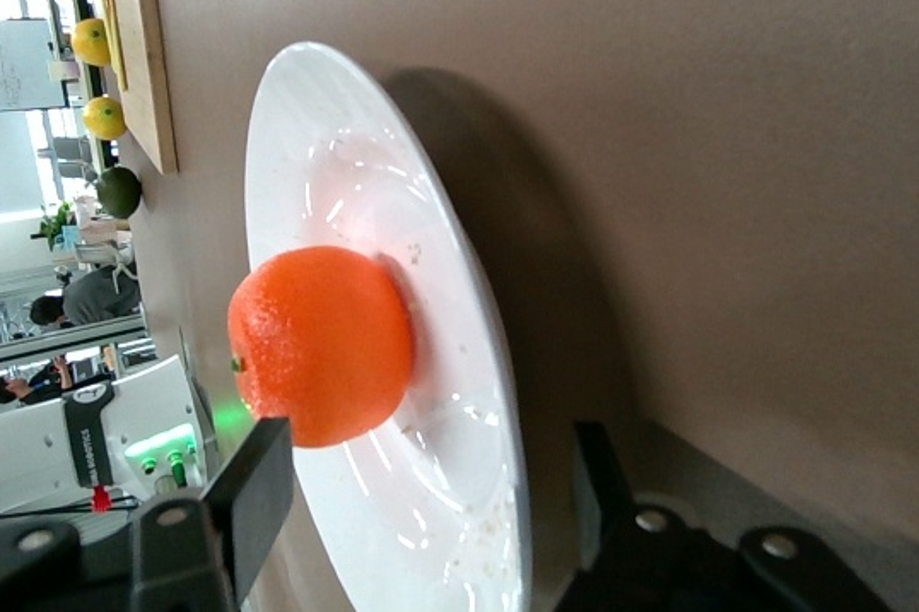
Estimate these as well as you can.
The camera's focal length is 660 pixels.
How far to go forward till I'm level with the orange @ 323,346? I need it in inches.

about 2.3 in

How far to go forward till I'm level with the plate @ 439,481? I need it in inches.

about 3.1 in

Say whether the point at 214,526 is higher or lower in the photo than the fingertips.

lower

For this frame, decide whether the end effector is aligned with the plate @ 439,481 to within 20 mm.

nope

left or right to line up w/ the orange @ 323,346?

left

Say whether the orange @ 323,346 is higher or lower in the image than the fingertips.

higher

